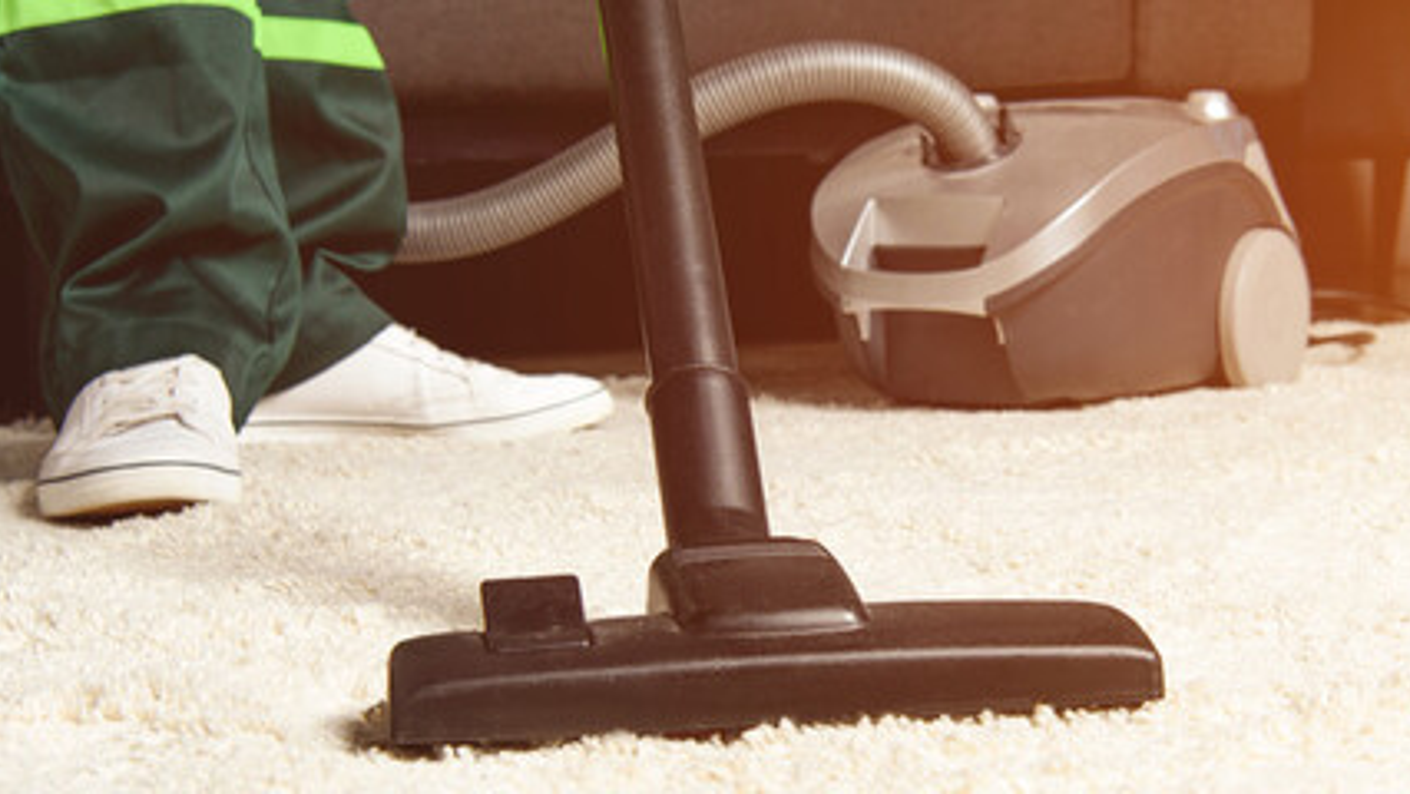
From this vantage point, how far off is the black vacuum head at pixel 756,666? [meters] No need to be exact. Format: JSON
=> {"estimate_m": 1.3}
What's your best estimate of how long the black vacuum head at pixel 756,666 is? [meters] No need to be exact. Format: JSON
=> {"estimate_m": 0.3}
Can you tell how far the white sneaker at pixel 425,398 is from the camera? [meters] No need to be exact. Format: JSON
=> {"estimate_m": 2.1}
